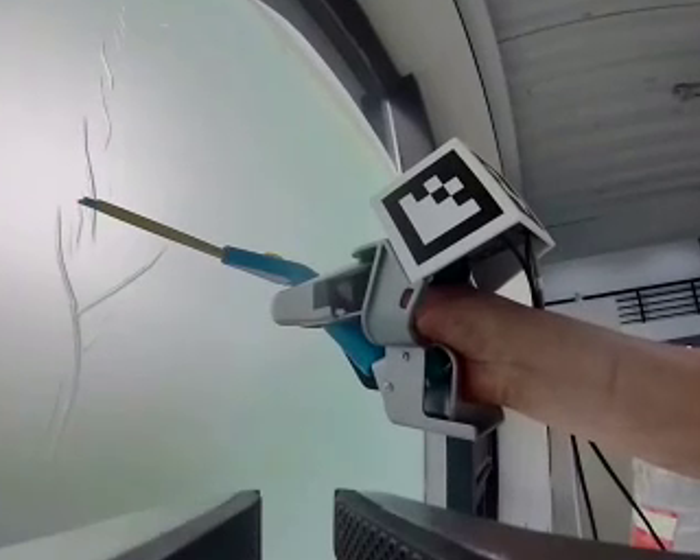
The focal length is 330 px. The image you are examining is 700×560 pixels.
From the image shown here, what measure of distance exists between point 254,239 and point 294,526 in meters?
0.331

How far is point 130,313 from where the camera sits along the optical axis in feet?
0.687

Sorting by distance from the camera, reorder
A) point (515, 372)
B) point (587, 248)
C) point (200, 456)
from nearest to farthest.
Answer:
point (515, 372), point (200, 456), point (587, 248)

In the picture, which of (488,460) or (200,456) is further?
(488,460)

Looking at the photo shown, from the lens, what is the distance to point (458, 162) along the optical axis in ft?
0.613

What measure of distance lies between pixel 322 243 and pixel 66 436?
0.414m

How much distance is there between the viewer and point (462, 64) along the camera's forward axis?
1.243m

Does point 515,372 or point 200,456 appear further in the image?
point 200,456

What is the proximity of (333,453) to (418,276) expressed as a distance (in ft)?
1.091

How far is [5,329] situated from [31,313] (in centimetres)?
1.9

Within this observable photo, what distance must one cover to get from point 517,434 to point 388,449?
4.175ft

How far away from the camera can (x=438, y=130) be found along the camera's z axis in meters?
1.562

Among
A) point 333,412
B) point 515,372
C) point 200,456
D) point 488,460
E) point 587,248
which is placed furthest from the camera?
point 587,248

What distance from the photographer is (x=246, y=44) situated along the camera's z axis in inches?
17.38

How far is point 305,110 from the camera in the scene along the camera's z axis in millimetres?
561

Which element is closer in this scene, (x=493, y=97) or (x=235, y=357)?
(x=235, y=357)

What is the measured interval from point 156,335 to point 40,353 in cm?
8.9

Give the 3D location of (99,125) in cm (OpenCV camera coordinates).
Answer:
(-19.5, -13.4, 21.5)

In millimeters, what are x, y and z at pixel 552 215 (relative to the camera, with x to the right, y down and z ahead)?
(1767, -598, 2771)

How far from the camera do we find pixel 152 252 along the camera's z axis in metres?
0.239

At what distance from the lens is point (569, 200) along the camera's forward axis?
2.552 m

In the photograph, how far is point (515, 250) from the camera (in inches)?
8.01

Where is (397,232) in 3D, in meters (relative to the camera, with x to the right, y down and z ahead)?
(0.027, -0.027, 0.192)
